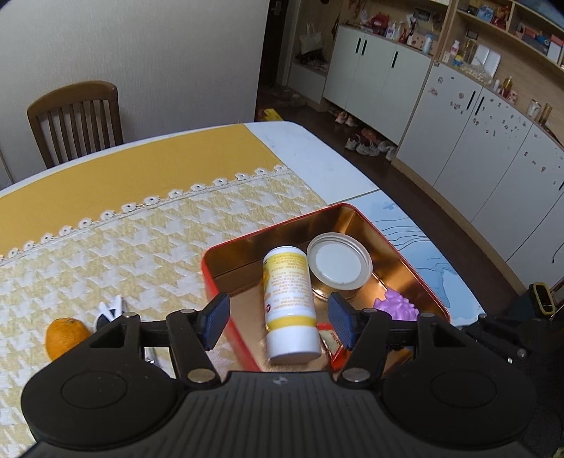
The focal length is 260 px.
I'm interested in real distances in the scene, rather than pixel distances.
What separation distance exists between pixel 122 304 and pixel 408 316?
280 millimetres

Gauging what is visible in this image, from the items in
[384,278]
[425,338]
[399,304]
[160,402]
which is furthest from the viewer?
[384,278]

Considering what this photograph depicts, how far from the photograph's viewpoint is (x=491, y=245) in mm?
1399

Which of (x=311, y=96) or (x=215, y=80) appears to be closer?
(x=215, y=80)

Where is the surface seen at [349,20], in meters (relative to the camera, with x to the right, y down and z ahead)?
(0.645, -1.958, 1.757)

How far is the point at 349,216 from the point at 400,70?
76.04 inches

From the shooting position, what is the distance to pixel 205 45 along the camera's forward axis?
87.0 cm

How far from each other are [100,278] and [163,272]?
3.12 inches

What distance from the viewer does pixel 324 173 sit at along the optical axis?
443mm

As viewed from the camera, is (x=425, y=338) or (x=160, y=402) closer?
(x=160, y=402)

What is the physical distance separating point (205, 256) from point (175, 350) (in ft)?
0.51

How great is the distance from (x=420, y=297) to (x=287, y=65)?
3.04m

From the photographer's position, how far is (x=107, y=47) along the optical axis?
2.110 ft

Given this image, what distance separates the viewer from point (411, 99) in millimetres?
1583

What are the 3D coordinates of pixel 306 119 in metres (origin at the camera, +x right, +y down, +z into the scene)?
(0.261, -1.095, 2.325)

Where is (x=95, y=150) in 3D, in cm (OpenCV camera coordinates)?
(-75.0, -34.4, 84.5)

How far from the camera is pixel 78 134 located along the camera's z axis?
2.580ft

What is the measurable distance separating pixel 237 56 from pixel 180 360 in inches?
49.49

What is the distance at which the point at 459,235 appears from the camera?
1539 millimetres

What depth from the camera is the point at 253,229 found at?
331mm

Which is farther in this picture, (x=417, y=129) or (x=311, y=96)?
(x=311, y=96)

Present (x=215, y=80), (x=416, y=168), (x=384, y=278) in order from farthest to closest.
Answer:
1. (x=416, y=168)
2. (x=215, y=80)
3. (x=384, y=278)

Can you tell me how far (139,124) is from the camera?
0.97 m
